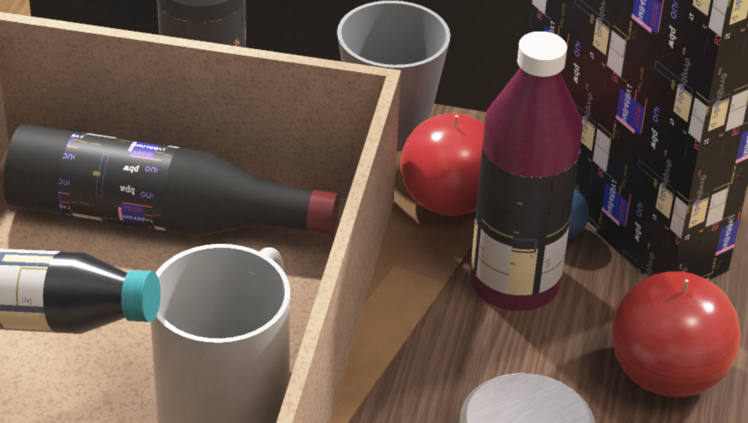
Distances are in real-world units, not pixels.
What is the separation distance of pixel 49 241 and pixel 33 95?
4.50 inches

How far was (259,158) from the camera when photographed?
4.330 ft

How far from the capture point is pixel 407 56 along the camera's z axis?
138.9 cm

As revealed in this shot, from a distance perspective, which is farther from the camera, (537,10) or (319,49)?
(319,49)

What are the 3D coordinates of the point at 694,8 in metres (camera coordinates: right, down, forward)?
(0.199, -0.126, 1.130)

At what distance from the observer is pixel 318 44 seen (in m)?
1.743

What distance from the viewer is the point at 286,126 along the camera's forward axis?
1295mm

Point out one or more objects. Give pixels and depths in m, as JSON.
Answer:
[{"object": "mug", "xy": [221, 309], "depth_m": 1.161}]

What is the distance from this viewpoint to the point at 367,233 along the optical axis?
120.9cm

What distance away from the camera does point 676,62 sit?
116.5 cm

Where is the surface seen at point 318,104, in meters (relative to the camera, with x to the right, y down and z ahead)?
(-0.039, -0.075, 1.276)

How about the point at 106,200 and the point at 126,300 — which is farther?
the point at 106,200

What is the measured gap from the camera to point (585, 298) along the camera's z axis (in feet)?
4.157

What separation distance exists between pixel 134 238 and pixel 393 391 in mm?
228

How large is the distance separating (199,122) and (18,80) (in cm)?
13.6

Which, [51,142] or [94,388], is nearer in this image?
[94,388]

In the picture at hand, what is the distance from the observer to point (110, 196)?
49.67 inches

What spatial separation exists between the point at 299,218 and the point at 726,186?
11.48 inches
